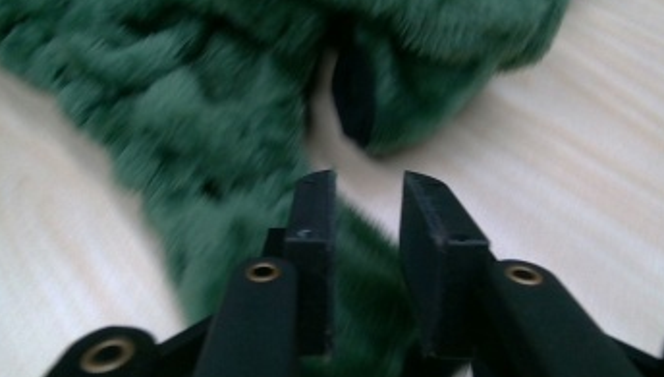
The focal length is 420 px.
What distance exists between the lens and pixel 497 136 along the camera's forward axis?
6.27 inches

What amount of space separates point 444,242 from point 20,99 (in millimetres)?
189

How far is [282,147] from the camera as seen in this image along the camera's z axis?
0.123 m

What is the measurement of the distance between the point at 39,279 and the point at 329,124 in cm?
11.4

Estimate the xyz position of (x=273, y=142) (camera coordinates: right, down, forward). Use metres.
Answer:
(-0.017, -0.014, 0.121)

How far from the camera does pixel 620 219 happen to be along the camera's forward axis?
0.144 m

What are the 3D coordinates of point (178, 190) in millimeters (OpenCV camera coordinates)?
(-43, 0, 118)

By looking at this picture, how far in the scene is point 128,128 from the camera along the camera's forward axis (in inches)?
5.00

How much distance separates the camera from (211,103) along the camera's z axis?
125mm

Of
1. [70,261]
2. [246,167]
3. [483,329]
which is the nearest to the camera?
[483,329]

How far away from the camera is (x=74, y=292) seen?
13.7 cm

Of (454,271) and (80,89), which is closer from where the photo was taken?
(454,271)

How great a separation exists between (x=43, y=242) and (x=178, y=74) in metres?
0.077

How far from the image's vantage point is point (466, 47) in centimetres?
12.7

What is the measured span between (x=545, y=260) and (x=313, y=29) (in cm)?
10.5

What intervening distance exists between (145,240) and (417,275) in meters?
0.102

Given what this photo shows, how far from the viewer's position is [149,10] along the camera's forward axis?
148 millimetres

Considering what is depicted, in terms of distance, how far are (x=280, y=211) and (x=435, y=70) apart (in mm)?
69

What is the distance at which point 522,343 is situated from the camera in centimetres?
5.5

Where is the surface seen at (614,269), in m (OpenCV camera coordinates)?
(0.091, 0.026, 0.136)

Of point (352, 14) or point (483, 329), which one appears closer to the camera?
point (483, 329)

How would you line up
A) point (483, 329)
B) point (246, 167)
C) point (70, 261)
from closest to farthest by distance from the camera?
point (483, 329)
point (246, 167)
point (70, 261)
